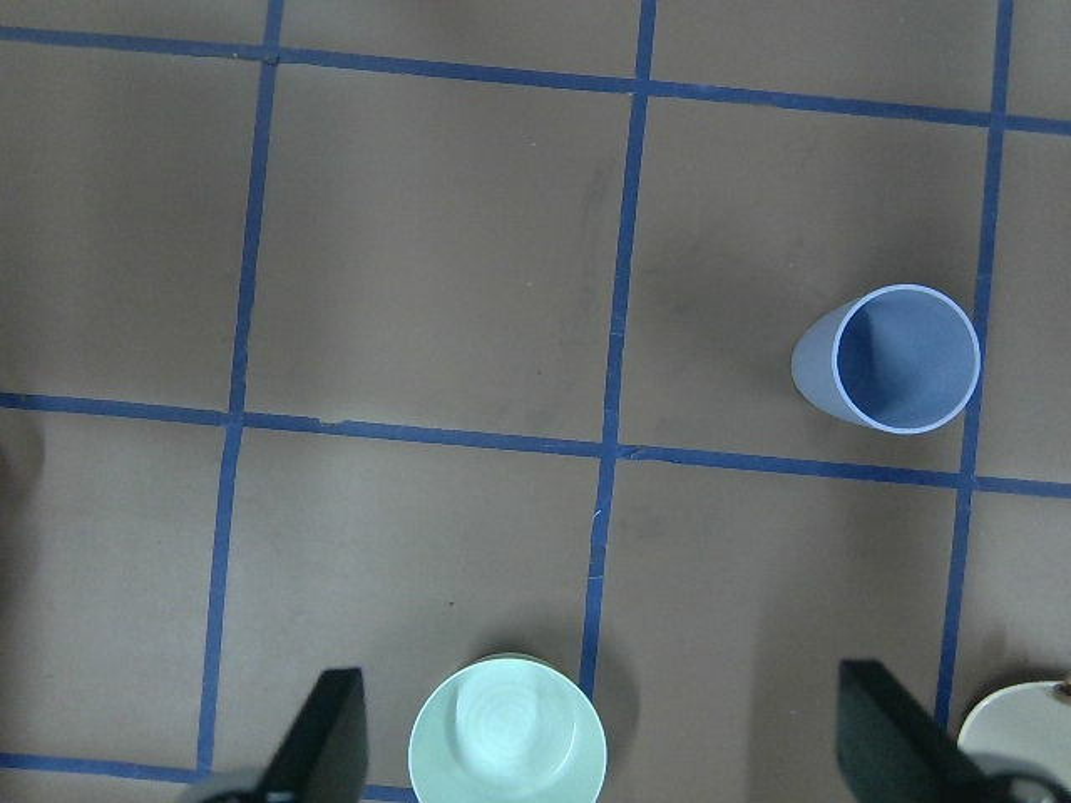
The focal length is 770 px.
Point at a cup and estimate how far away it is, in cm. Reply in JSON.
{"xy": [891, 363], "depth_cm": 48.4}
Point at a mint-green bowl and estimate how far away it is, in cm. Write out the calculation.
Position in the image: (507, 731)
Edge pixels: (414, 728), (601, 728)
Size in pixels = 601 - 414 = 187 px
True size ~ 11.7 cm
Distance from the camera = focal length * true size / size in pixels = 770 * 11.7 / 187 = 48.2 cm
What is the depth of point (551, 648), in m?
0.509
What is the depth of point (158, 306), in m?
0.503
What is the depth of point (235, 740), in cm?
50.7
